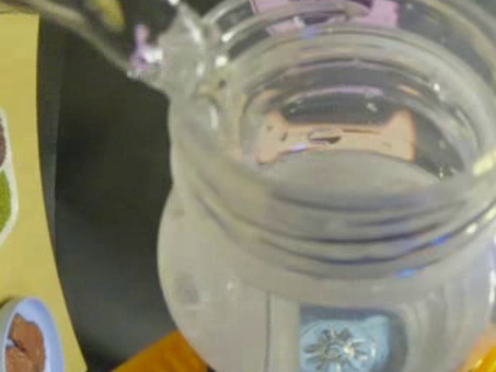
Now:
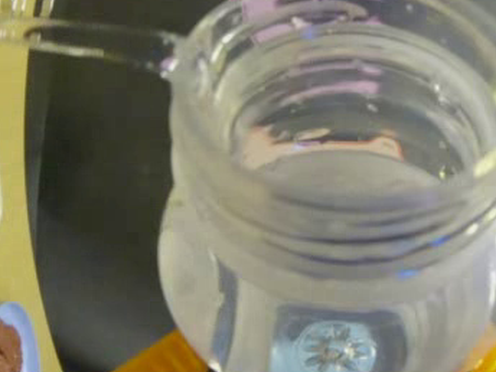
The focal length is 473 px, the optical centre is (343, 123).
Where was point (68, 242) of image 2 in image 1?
[87, 235]
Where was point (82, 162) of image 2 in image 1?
[98, 153]
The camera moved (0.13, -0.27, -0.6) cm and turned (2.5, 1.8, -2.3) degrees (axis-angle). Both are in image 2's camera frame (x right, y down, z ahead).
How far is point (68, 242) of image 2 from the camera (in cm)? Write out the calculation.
In image 1: (87, 235)
Lens distortion: too large to triangulate
Depth ≈ 66.1 cm
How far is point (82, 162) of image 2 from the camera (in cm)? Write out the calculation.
In image 1: (98, 153)
Lens distortion: too large to triangulate
Depth ≈ 67.7 cm
